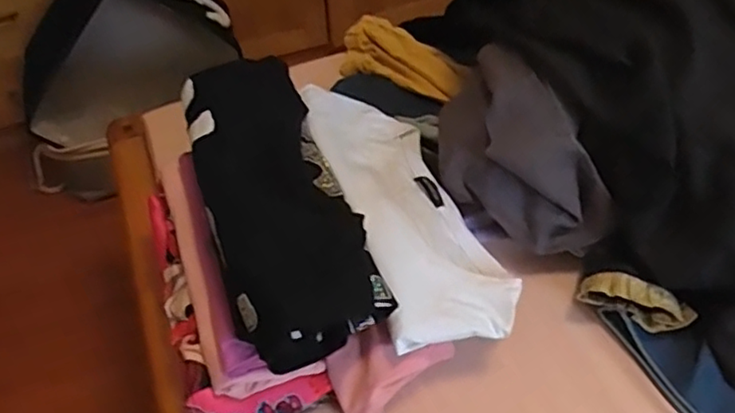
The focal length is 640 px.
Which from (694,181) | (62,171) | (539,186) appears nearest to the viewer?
(694,181)

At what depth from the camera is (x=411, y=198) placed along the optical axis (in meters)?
0.691

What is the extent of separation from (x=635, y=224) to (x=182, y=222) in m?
0.491

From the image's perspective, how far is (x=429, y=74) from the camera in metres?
0.969

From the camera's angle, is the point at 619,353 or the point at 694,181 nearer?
the point at 694,181

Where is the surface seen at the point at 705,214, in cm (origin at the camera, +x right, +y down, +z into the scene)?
(32.7, 0.8, 61.7)

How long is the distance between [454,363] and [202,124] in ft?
1.202

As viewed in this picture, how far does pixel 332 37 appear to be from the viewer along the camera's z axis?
1.673 m

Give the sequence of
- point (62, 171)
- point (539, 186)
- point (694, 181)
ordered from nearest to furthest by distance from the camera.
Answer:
point (694, 181)
point (539, 186)
point (62, 171)

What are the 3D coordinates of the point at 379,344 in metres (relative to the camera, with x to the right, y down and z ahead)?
(0.012, 0.132, 0.608)

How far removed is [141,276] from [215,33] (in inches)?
27.63

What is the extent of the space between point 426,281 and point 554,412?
25.3cm

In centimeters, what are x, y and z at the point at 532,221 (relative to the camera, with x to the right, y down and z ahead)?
(18.8, 1.7, 72.4)

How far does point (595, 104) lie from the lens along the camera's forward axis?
67.8 cm

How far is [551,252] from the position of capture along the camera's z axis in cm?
73.5

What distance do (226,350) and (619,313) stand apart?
0.409 metres

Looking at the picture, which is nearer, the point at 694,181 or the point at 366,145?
the point at 694,181

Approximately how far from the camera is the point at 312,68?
1025 millimetres

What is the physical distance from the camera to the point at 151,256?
76.0 centimetres

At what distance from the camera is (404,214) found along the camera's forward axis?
0.665 m

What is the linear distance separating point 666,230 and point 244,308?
41.9cm

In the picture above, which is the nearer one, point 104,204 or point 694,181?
point 694,181

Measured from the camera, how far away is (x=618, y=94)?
658 millimetres
